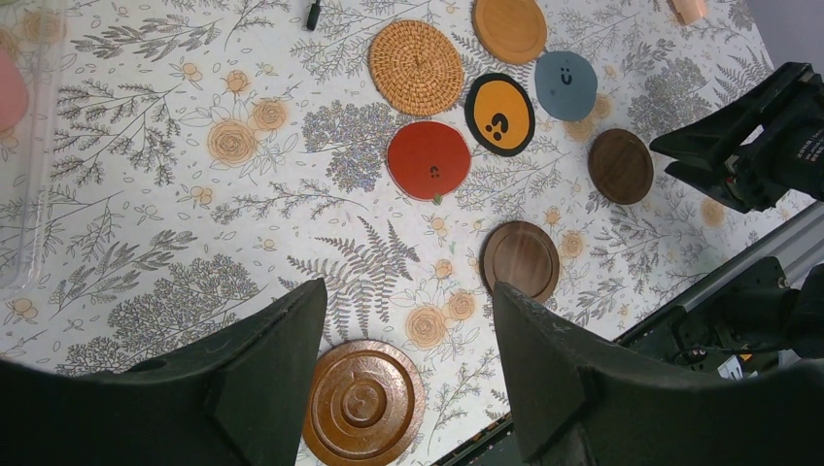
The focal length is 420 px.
Q1. Which way should the camera turn, left or right, for the grey-blue coaster at (565, 73) to still be visible after whatever is at the centre of the current view has left the frame?
A1. right

Q2. Splitting the photo down the middle, which half would be wrong to throw away if the grey-blue coaster at (565, 73) is needed, right or left?
A2. right

